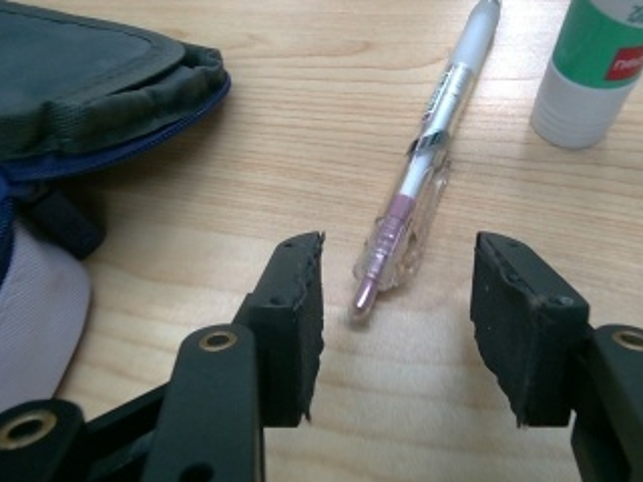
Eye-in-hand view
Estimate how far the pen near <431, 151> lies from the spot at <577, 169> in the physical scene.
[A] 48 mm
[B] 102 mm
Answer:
A
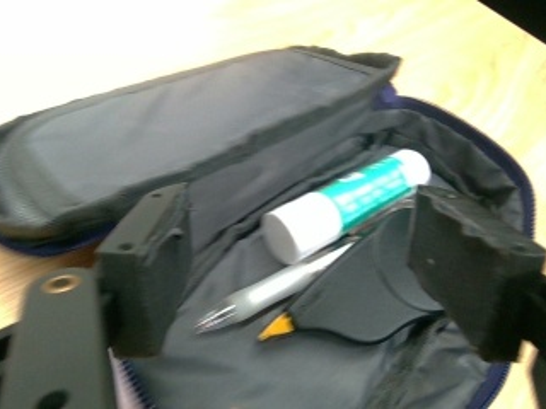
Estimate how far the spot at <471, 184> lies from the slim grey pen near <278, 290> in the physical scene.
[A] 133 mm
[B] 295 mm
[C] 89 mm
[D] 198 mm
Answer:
A
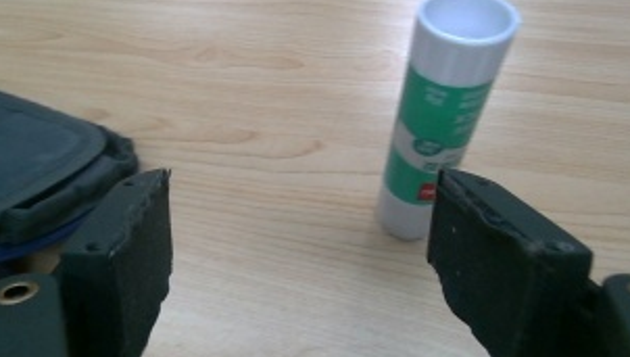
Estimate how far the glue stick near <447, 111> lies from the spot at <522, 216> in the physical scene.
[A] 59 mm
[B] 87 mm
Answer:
A
